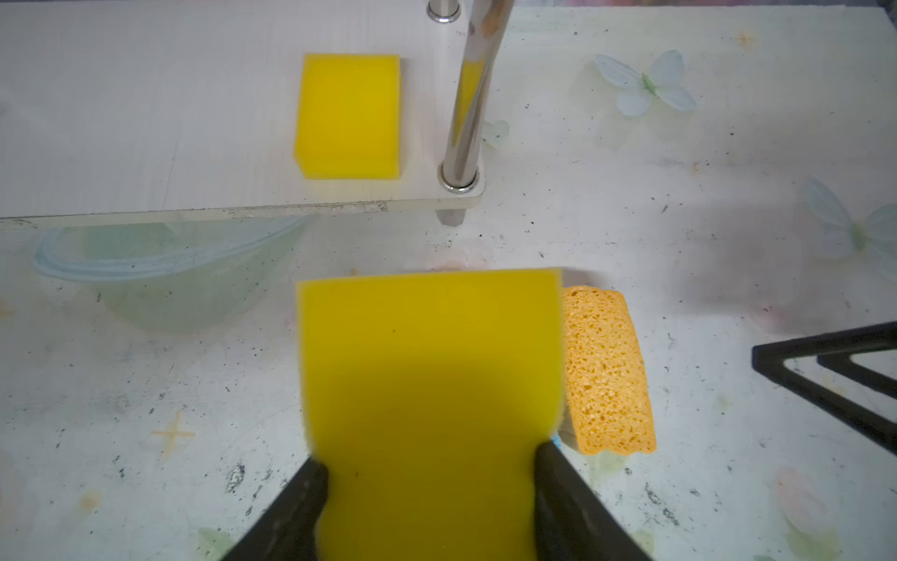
The real-world width of the yellow sponge located at (x=350, y=96) is close to 71 mm.
